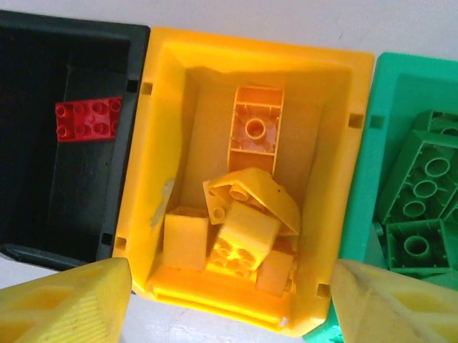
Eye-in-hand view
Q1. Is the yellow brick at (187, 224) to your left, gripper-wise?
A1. yes

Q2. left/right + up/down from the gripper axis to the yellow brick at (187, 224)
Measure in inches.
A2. left by 1.2 in / down by 2.0 in

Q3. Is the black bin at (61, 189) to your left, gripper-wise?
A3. yes

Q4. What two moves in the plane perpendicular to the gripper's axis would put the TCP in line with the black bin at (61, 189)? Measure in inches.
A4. left by 6.0 in / down by 2.1 in

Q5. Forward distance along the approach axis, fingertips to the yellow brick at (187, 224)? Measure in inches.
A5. 3.6 in

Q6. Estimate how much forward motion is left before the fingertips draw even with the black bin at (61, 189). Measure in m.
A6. 0.146 m

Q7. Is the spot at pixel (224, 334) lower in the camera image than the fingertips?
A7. yes

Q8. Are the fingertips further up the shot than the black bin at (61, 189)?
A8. no

